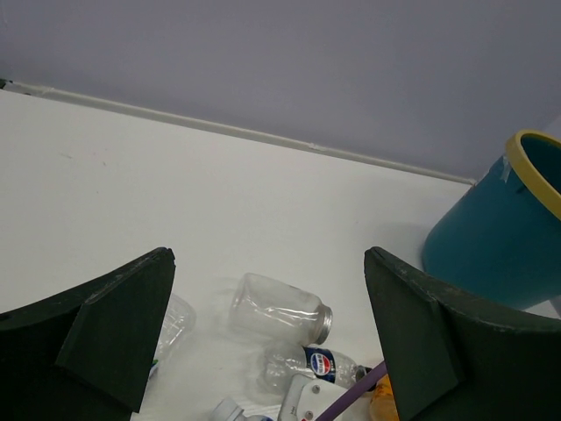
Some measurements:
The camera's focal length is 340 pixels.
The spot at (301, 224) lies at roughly 61.8 cm from the camera.
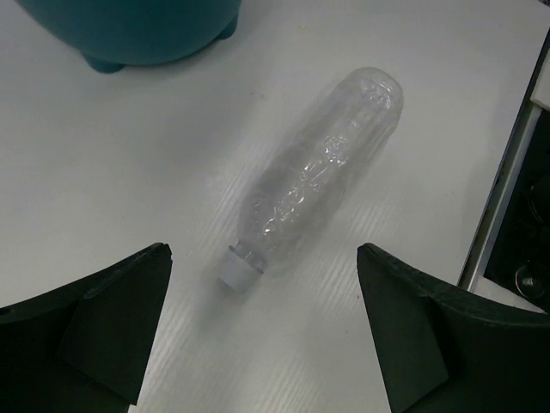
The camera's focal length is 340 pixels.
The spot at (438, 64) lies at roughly 35.4 cm from the camera.
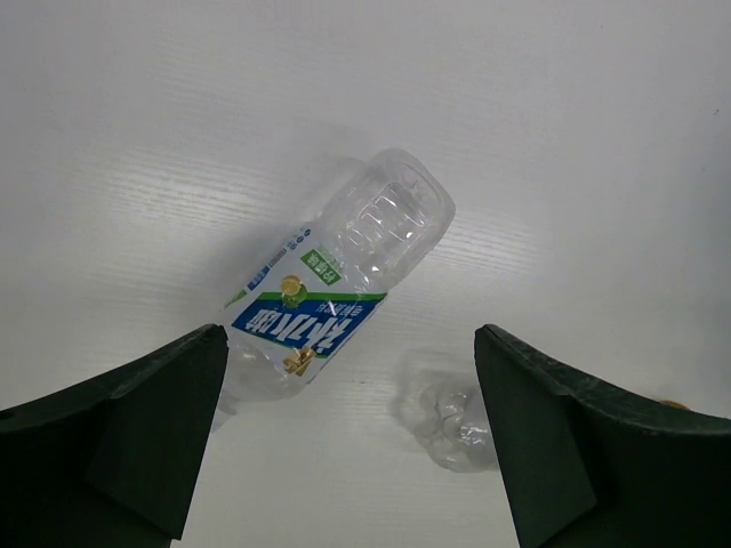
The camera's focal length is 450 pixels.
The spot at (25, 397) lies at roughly 26.4 cm from the camera.
